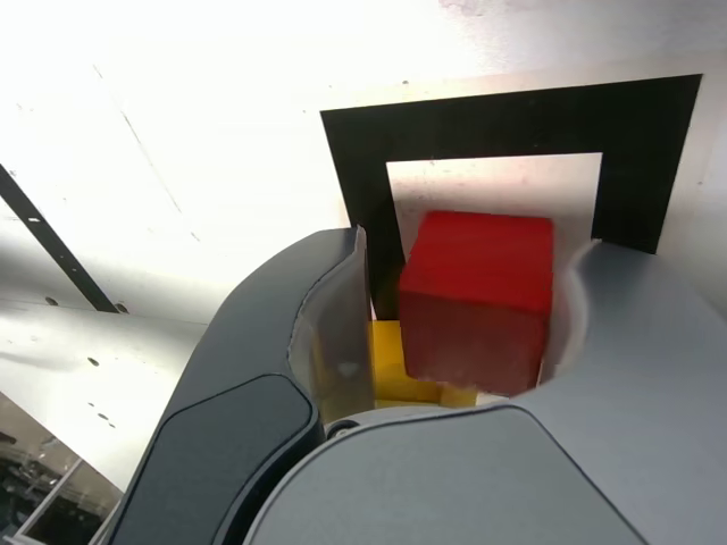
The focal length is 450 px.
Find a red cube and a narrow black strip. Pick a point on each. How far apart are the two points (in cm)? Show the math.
Red cube: pixel (475, 284), depth ~ 11.9 cm
Narrow black strip: pixel (94, 298), depth ~ 26.5 cm
Difference across the image ~ 19.1 cm
Depth difference = 26.5 - 11.9 = 14.6 cm
Total distance = sqrt(difference across the image**2 + depth difference**2) = sqrt(19.1**2 + 14.6**2) = 24.0 cm
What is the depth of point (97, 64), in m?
0.15
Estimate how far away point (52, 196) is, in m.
0.21
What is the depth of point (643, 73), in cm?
10.4
